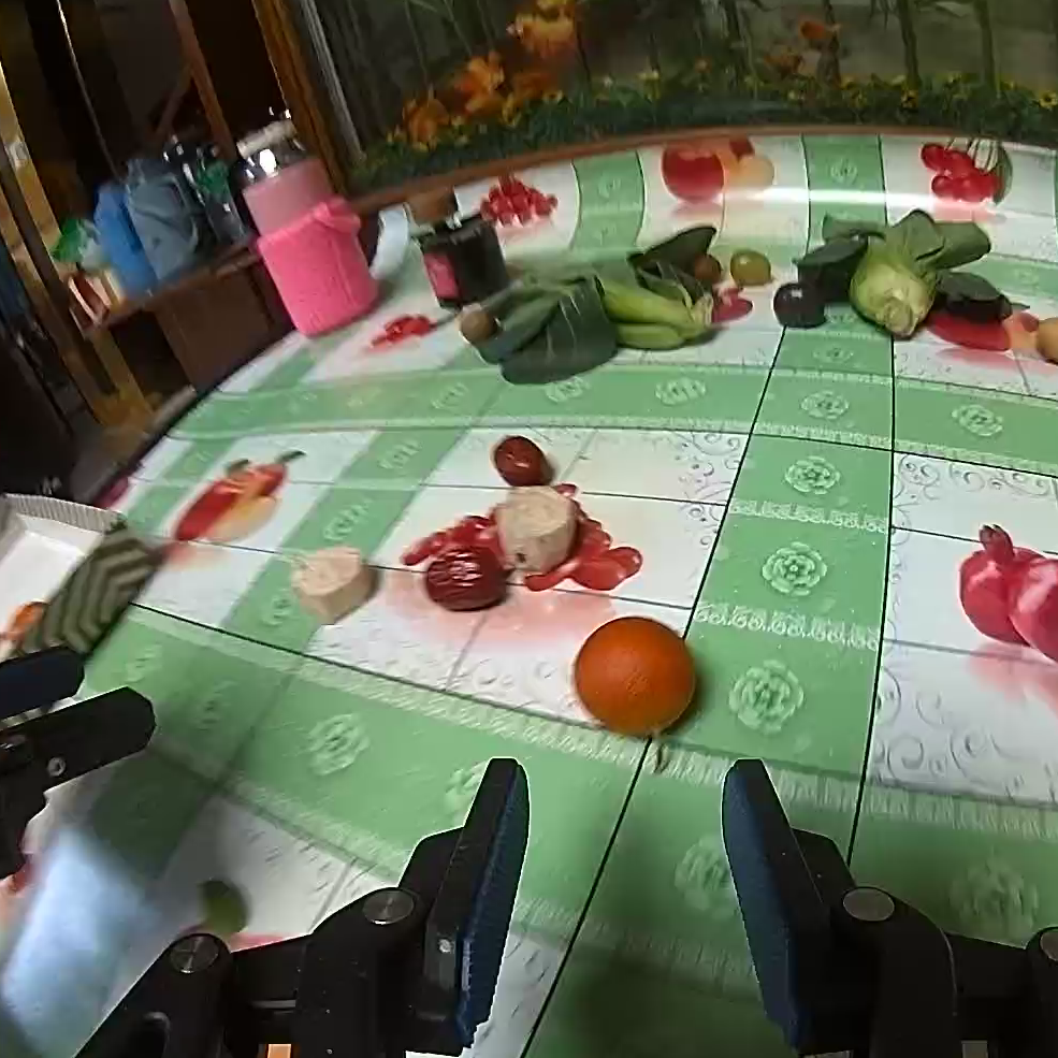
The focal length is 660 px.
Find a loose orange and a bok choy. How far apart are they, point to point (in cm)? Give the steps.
Loose orange: at (634, 672), depth ≈ 16.1 cm
Bok choy: at (900, 280), depth ≈ 28.4 cm
Difference in the image plane ≈ 23.2 cm
Depth difference = 28.4 − 16.1 = 12.3 cm
Total distance = √(difference in the image plane² + depth difference²) = √(23.2² + 12.3²) = 26.3 cm
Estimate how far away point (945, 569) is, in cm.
19.7
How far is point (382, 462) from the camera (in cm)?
30.7
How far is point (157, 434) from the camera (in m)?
0.43
